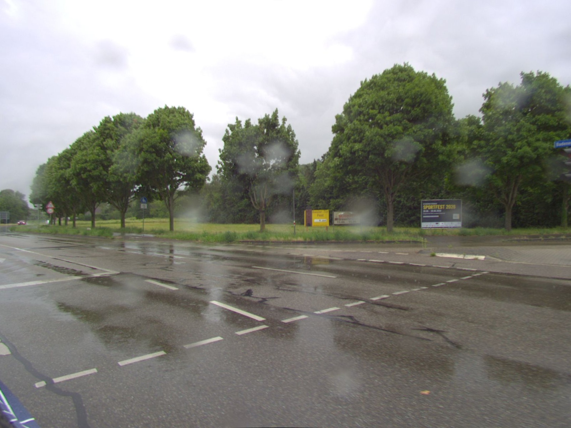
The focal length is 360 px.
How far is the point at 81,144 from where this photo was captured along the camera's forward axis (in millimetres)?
43626

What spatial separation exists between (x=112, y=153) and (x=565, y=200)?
47556 millimetres

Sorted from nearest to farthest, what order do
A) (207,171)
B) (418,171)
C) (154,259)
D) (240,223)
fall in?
(154,259), (418,171), (207,171), (240,223)

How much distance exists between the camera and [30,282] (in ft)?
26.7

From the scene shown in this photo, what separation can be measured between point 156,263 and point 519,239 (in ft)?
66.5

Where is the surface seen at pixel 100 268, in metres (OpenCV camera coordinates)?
(-5.42, 1.55, 10.34)

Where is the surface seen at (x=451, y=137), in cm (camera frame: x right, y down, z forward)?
(1080, -485, 2330)

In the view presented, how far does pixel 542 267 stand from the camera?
10187 millimetres

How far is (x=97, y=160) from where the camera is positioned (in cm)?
3379

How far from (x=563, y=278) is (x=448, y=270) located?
2.53m

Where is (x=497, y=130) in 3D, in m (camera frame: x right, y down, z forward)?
(15.06, -5.75, 25.52)

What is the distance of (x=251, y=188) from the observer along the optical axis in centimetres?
2711

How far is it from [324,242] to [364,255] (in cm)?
699

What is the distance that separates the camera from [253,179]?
89.1 feet

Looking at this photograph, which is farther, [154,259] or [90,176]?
[90,176]

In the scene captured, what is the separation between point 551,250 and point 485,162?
12918mm

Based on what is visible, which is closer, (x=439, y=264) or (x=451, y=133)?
(x=439, y=264)

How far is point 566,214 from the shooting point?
32.4 metres

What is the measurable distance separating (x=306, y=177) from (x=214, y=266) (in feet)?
174

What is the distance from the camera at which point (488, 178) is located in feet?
82.3

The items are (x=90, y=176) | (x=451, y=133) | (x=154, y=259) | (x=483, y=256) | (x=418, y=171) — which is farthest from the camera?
(x=90, y=176)

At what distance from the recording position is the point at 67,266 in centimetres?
1073

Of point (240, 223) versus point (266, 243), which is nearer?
point (266, 243)
